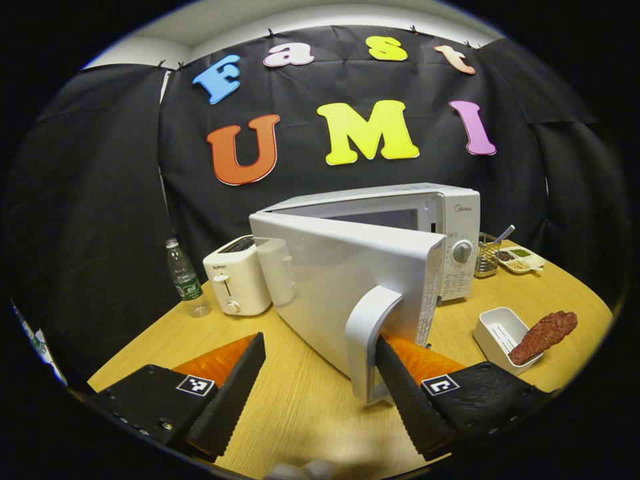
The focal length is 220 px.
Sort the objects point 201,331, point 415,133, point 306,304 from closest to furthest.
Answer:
point 306,304
point 201,331
point 415,133

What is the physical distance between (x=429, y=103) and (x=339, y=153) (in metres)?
0.461

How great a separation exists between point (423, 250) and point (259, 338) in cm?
12.4

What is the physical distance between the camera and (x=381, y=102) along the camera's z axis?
0.623 meters

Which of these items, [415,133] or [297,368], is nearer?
[297,368]

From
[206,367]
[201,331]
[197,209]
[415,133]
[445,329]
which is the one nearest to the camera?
[206,367]

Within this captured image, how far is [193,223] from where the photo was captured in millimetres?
769

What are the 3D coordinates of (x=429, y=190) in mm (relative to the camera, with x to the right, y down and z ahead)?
(181, -95, 314)

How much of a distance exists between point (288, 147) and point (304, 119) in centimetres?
13.7

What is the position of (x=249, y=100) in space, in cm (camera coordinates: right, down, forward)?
(-28.7, -63.7, 64.7)

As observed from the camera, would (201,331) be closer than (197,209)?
Yes

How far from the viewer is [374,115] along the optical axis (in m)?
0.642

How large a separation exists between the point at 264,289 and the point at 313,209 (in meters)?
0.231

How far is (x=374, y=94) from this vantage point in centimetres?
61.8

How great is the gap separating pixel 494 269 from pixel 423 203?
1.028ft

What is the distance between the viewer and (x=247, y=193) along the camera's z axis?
2.407 feet

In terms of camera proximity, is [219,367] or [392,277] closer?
[219,367]

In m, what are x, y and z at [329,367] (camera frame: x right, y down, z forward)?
(0.013, 0.213, 0.262)

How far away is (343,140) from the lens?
678mm

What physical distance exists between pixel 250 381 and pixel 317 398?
178 mm

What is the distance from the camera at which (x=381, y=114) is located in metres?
0.637

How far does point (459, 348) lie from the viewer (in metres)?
0.236

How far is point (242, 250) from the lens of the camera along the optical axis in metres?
0.425
